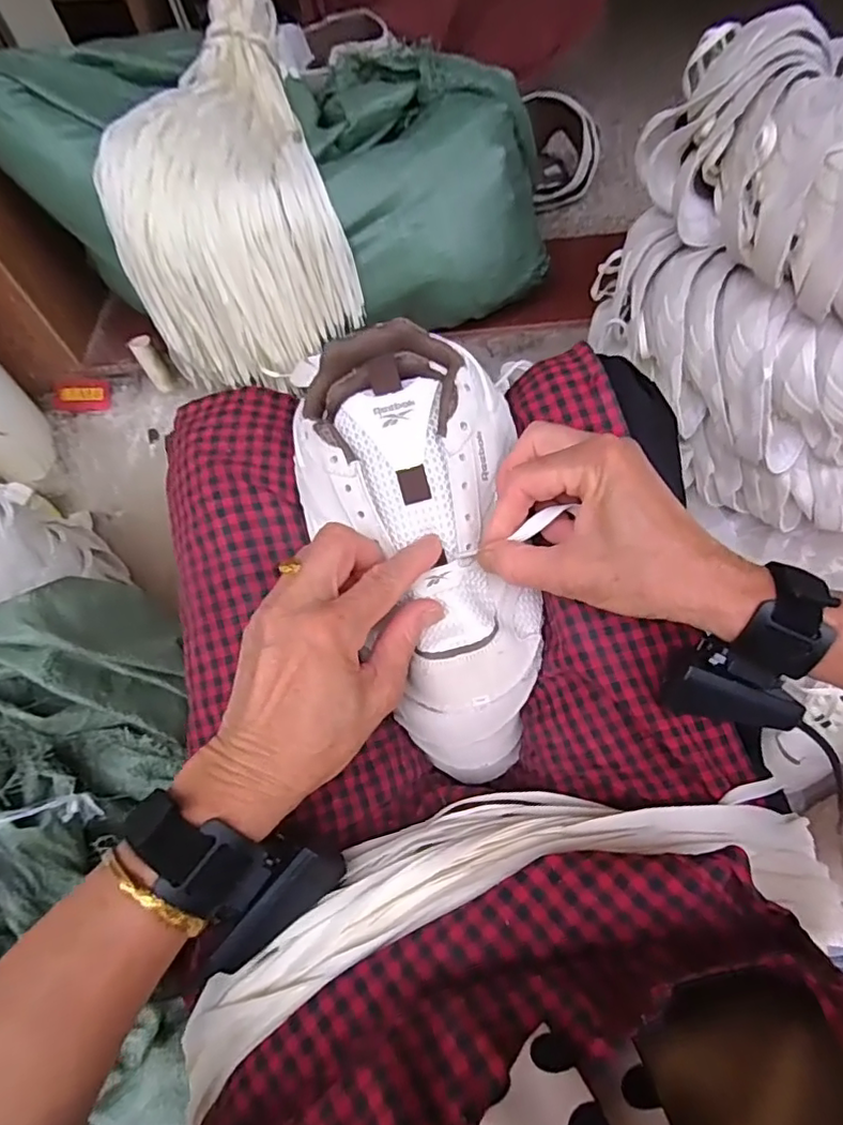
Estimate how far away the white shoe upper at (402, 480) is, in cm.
35.3
